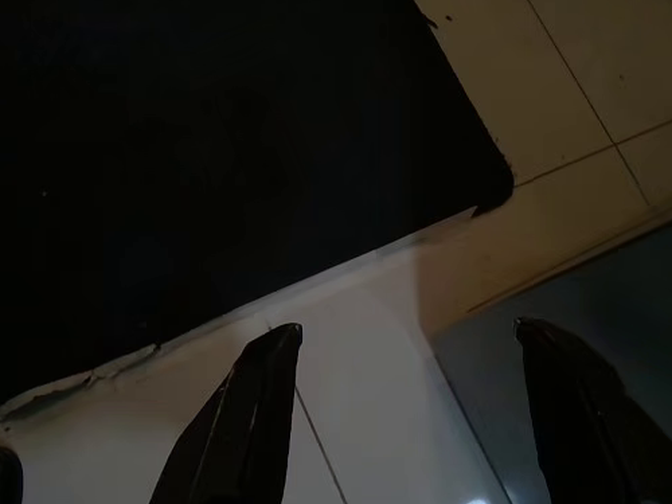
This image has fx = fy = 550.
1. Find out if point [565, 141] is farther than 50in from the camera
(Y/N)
N
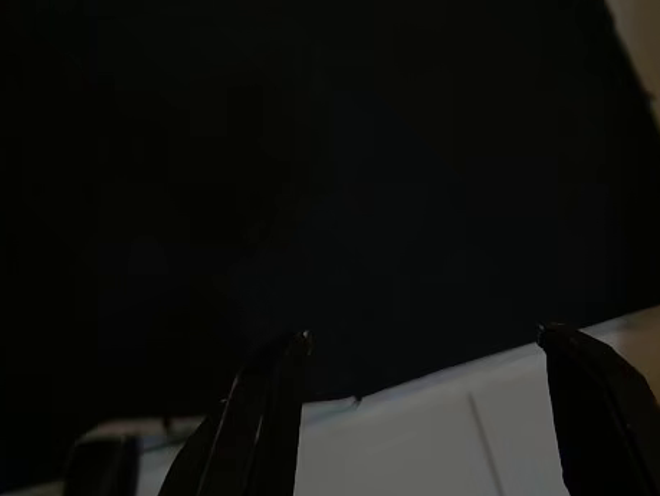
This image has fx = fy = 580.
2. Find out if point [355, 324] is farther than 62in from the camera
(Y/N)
N
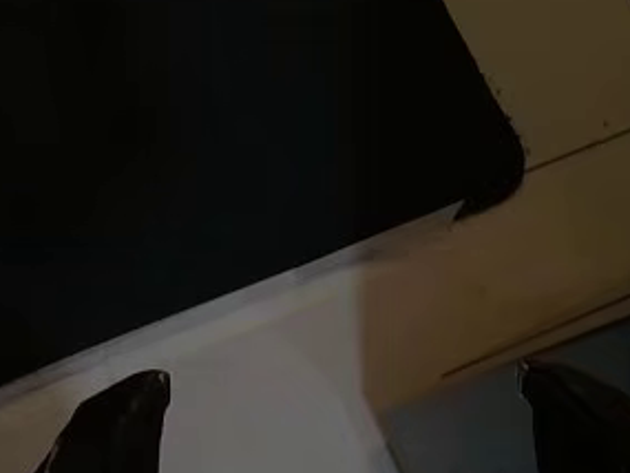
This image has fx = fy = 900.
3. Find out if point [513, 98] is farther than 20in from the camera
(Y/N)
Y
